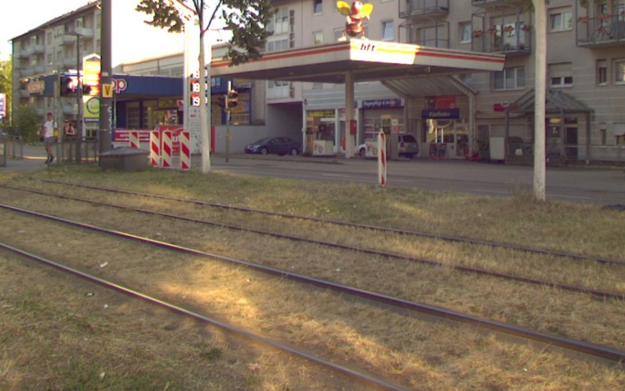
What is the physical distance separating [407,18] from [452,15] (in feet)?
9.80

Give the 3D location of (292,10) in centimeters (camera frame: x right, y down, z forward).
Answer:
(-162, -1419, 5519)

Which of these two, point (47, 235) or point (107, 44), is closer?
point (47, 235)

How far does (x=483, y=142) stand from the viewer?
39.3 m

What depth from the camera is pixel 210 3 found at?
1718 centimetres

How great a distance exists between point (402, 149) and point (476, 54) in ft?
29.0

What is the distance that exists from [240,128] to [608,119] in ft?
97.8

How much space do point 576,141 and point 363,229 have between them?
112 feet

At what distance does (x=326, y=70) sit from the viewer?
122ft

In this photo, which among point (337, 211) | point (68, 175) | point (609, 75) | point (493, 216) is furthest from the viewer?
point (609, 75)

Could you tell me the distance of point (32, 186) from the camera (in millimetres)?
18247

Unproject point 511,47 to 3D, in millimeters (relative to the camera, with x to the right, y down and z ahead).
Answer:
(11414, -8193, 40273)

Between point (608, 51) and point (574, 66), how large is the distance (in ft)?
6.60

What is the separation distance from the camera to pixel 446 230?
9.94 meters

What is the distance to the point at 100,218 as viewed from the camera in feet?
38.0

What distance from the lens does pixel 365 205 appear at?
12.3 metres

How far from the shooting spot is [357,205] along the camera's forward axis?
12.5 meters

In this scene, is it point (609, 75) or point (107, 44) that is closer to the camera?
point (609, 75)

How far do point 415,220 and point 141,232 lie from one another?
4034 mm

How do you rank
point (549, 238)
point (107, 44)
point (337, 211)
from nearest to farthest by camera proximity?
point (549, 238) → point (337, 211) → point (107, 44)

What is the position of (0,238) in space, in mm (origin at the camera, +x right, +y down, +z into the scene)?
(-4133, 539, 9526)

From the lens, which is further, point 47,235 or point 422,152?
point 422,152

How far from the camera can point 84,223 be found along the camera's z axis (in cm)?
1096
